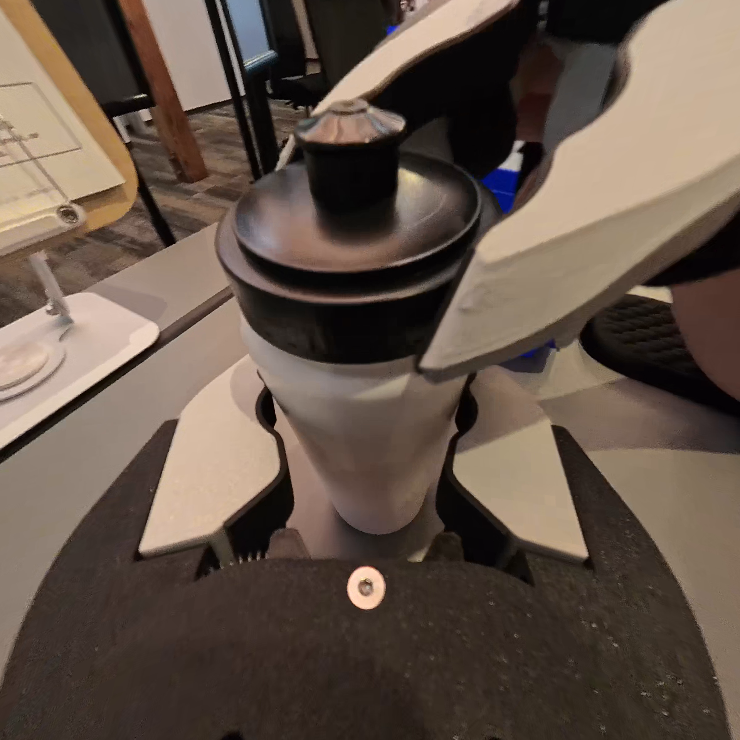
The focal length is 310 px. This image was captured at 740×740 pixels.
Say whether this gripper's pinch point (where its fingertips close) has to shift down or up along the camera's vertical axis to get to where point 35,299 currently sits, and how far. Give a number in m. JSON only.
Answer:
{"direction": "up", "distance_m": 0.348}

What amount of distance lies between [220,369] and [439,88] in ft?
0.96

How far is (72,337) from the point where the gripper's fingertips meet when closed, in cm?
37.7

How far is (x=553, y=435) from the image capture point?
85mm

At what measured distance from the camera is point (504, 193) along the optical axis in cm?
36.6

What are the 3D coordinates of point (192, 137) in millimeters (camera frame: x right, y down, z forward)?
(-1379, -1808, 2417)

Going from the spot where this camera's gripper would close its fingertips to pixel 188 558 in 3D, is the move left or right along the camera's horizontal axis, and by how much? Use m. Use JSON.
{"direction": "left", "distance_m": 0.032}

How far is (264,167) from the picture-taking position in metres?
0.86

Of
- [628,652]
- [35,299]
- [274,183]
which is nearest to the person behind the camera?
[628,652]

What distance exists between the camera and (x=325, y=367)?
69 millimetres

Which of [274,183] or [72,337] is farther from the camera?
[72,337]

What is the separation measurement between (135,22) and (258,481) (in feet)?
10.25

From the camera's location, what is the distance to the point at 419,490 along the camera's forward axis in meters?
0.14

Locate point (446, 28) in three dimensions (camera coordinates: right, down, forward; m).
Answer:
(0.021, -0.092, 0.084)

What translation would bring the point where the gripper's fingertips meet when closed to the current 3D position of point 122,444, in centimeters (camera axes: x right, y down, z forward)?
(-20.6, 7.0, 11.6)

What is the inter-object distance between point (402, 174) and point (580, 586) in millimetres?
90

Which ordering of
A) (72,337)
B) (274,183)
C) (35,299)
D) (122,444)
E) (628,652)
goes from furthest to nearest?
(35,299)
(72,337)
(122,444)
(274,183)
(628,652)

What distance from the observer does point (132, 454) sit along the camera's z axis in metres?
0.26

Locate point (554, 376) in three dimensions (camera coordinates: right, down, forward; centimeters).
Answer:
(18.3, 0.6, 30.9)

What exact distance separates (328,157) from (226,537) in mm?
76

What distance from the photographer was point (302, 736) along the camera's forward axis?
3.6cm

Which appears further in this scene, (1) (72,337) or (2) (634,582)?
(1) (72,337)

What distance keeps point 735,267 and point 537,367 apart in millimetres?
268

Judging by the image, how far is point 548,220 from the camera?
4.8 cm

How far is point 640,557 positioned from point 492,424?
0.129ft

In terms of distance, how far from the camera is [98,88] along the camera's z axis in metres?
0.60

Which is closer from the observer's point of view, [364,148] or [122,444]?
[364,148]
